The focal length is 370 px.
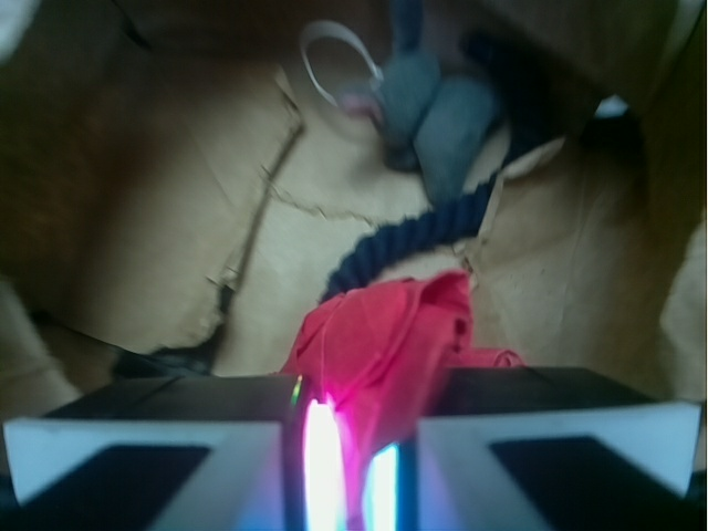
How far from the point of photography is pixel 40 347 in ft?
0.369

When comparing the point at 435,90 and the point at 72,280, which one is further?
the point at 72,280

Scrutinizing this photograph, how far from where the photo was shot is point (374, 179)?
0.182 m

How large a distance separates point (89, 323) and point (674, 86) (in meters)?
0.252

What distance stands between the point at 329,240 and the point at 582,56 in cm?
12.6

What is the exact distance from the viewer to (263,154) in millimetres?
180

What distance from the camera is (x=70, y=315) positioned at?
0.174 metres

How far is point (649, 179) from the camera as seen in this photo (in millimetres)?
136

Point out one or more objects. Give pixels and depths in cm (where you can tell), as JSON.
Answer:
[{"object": "grey mouse", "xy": [437, 105], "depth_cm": 15.1}, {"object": "red paper", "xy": [388, 337]}]

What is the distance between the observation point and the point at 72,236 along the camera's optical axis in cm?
17.8

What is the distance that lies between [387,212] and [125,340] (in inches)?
5.55

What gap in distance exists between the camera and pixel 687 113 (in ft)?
0.319

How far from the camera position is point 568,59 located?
130mm

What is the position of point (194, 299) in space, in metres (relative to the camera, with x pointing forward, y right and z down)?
(0.171, -0.067, 0.013)

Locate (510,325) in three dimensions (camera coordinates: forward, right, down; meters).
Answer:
(0.170, 0.082, 0.026)

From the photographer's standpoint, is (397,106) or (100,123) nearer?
(397,106)

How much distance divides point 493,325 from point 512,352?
1.4 centimetres
